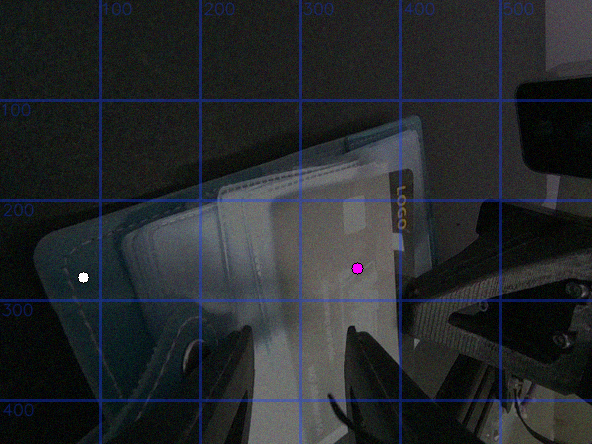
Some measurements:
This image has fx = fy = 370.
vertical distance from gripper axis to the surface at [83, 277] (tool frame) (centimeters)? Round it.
Offset is 3 cm up.
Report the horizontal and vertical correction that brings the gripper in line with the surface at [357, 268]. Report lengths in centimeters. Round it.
Go 2 cm right and 1 cm up.
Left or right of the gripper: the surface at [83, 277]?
left
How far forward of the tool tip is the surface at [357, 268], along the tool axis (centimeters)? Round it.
About 3 cm along the axis.
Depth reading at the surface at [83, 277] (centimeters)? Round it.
The surface at [83, 277] sits about 7 cm away.
